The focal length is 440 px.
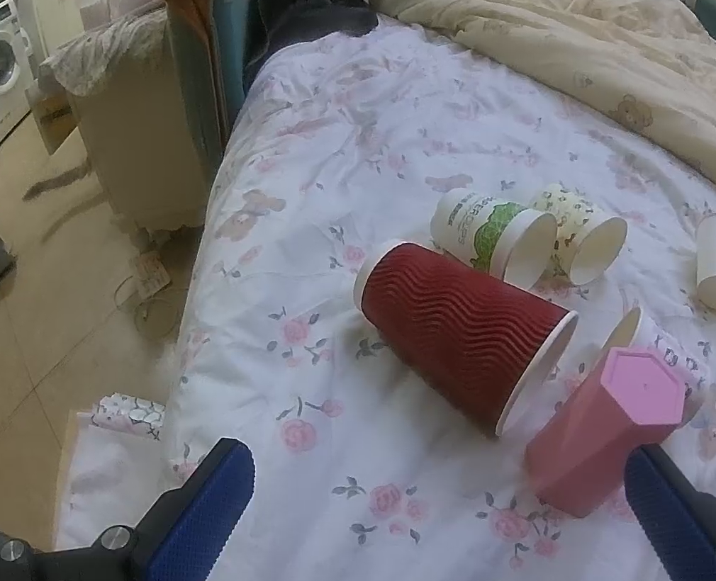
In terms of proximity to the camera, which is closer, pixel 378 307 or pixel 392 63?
pixel 378 307

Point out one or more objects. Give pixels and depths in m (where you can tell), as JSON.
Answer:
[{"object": "washing machine", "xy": [0, 57]}, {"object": "red ribbed cup", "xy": [464, 336], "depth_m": 0.230}]

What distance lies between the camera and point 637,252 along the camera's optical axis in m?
0.367

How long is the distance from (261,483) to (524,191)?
1.220 feet

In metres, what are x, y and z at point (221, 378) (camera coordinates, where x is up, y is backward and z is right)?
(-0.054, -0.264, -0.088)

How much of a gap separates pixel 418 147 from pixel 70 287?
102.8 centimetres

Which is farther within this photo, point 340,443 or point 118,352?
point 118,352

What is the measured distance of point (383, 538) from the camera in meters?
0.204

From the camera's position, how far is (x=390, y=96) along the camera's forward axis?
0.539 m

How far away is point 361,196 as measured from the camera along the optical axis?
1.293 feet

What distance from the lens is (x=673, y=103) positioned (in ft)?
1.512

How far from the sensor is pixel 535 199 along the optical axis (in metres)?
0.346

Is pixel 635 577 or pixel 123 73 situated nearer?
pixel 635 577

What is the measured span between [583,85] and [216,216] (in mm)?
544

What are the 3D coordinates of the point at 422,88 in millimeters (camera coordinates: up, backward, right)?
(283, -559, 80)

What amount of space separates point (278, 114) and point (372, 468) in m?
0.424

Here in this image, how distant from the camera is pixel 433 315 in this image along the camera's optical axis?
9.62 inches

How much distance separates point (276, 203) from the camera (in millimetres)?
375
